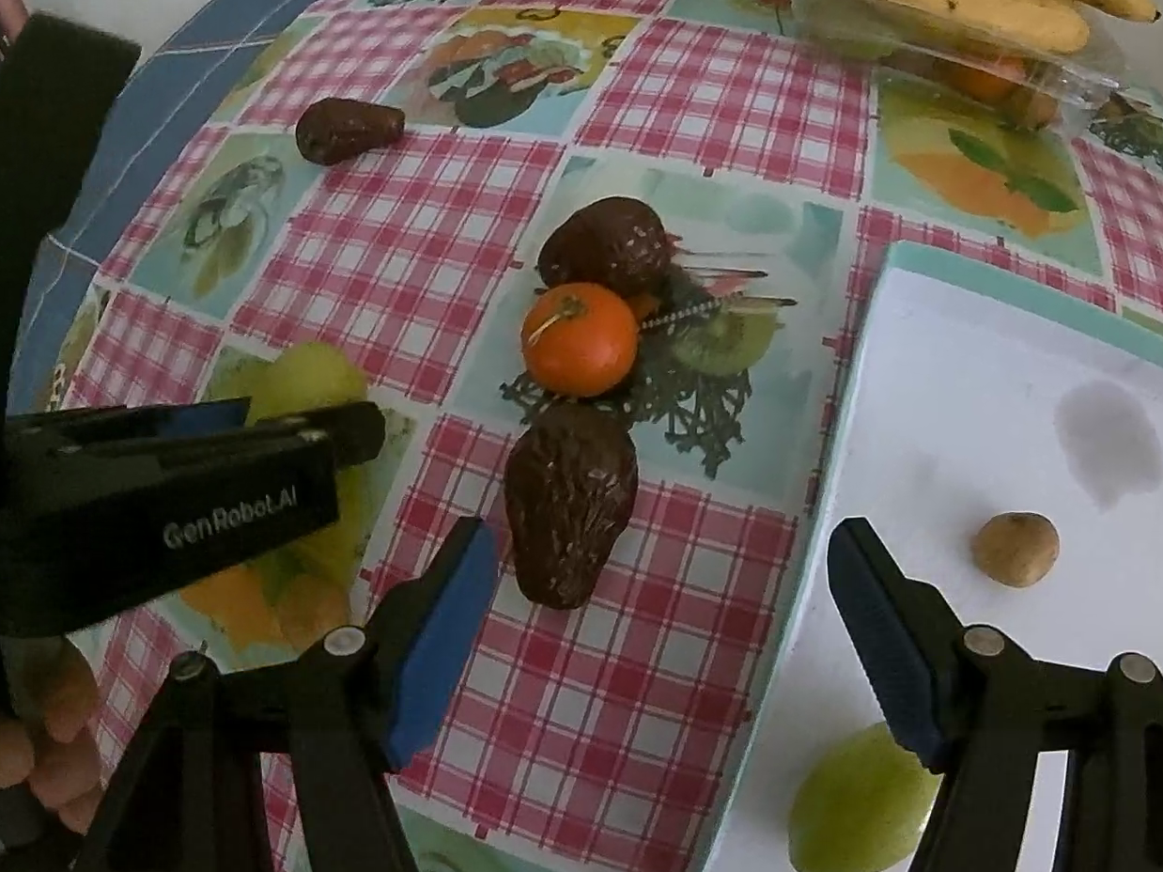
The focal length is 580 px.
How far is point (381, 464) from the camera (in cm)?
17.9
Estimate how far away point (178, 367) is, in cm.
19.9
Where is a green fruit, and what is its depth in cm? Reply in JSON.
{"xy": [860, 810], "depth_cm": 10.2}
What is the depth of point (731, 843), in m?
0.126
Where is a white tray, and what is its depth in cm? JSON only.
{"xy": [986, 381], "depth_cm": 18.0}
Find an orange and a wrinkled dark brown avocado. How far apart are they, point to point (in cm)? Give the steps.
Orange: pixel (579, 335), depth ≈ 16.5 cm
Wrinkled dark brown avocado: pixel (574, 471), depth ≈ 14.6 cm
Offset in the image plane ≈ 3.6 cm
Depth offset = 16.5 - 14.6 = 1.9 cm
Straight-line distance = sqrt(offset in the image plane^2 + depth offset^2) = sqrt(3.6^2 + 1.9^2) = 4.1 cm
